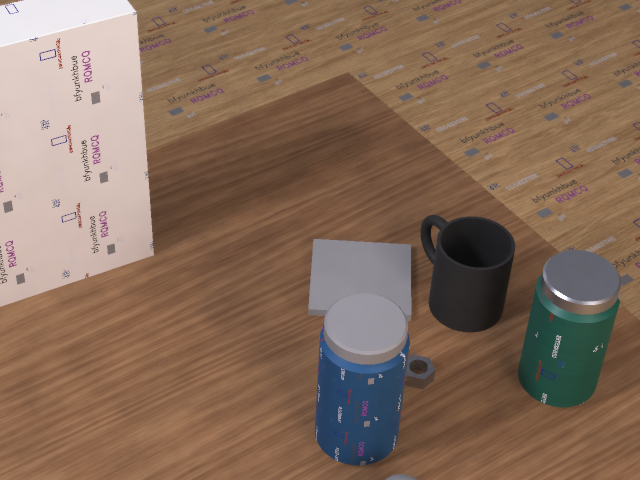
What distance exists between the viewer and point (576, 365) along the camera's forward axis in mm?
1066

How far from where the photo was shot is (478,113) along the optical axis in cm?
240.3

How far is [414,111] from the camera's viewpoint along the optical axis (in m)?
2.40

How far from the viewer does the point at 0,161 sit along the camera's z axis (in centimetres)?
106.8

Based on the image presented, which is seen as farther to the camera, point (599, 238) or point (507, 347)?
point (599, 238)

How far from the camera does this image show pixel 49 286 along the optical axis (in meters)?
1.19

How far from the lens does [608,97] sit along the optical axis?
2.45 metres

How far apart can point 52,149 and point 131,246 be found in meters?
0.15

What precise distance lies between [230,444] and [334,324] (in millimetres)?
161

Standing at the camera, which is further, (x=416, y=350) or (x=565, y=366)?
(x=416, y=350)

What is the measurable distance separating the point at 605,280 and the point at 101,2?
46.6 cm

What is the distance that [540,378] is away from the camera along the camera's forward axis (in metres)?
1.09

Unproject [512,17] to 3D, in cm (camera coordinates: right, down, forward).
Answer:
(39.4, -45.6, 264.3)

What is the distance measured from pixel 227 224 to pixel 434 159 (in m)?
0.24

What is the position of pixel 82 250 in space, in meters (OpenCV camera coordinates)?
(-0.217, 0.010, 1.178)

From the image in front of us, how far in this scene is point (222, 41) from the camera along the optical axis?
254.2 centimetres

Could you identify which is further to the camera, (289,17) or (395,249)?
(289,17)
